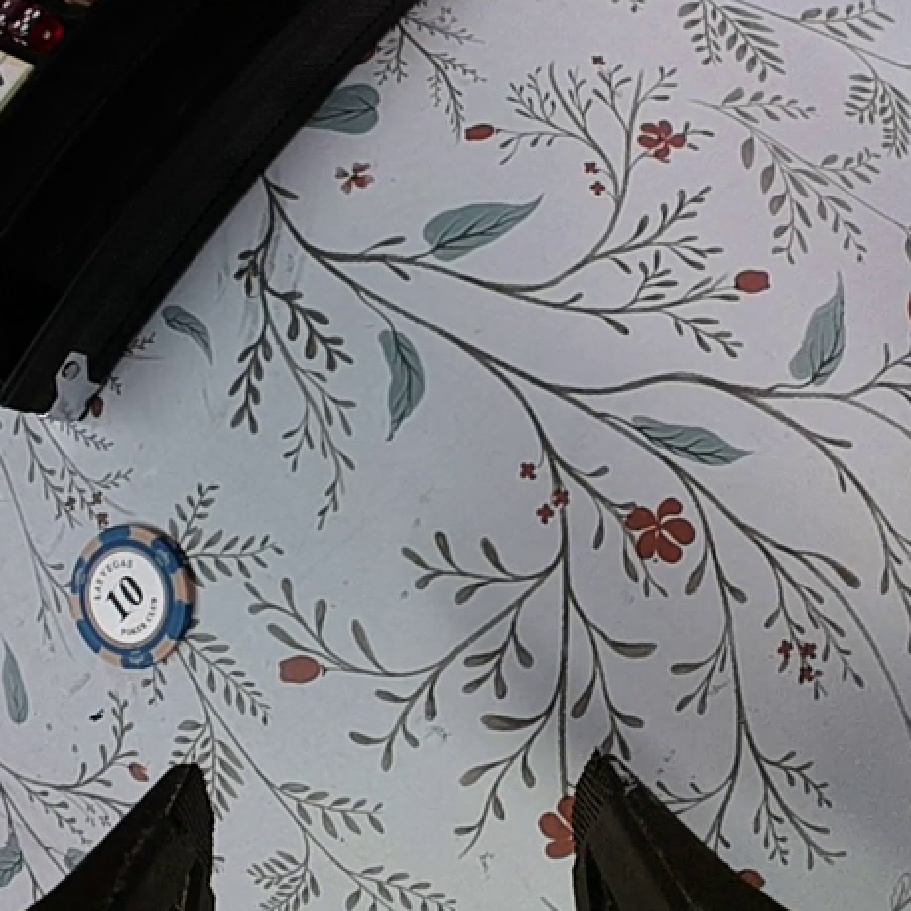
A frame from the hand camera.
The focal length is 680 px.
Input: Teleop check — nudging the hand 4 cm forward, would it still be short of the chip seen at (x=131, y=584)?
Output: yes
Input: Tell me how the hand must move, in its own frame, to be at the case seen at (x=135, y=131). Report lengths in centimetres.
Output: left 8.0 cm, up 9.8 cm, forward 15.2 cm
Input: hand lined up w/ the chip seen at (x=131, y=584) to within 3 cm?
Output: no
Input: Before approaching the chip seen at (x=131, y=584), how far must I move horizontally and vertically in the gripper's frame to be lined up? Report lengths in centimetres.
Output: left 7.0 cm, down 2.0 cm
